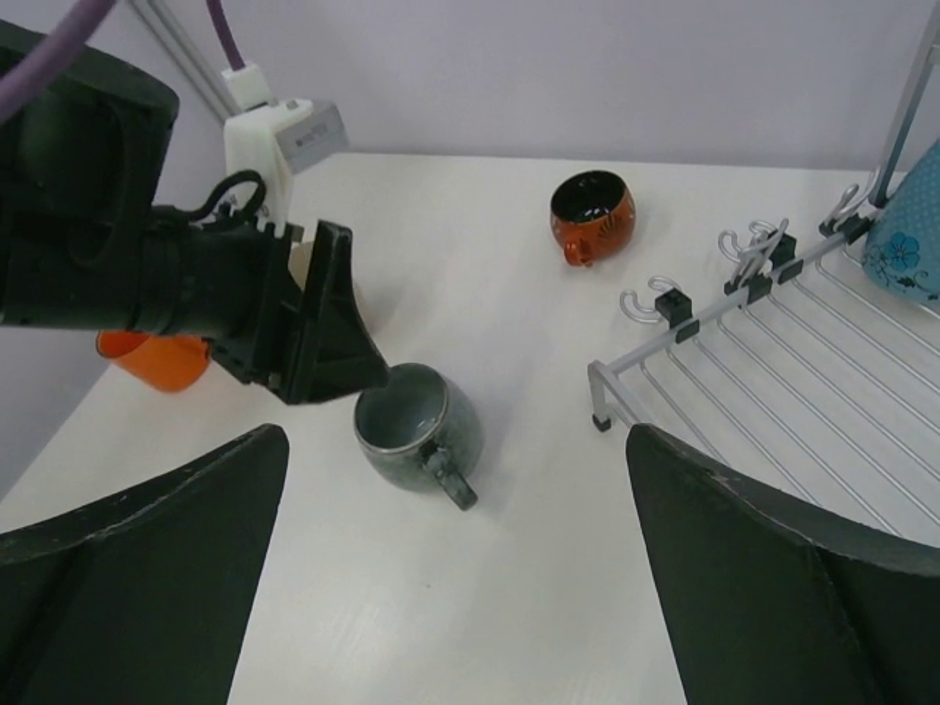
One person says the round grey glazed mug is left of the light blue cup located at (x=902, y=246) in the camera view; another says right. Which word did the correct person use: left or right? Left.
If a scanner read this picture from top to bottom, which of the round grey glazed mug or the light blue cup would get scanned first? The light blue cup.
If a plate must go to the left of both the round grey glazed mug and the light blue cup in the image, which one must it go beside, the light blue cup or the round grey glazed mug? The round grey glazed mug.
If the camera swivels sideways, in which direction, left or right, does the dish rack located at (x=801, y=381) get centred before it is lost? Right.
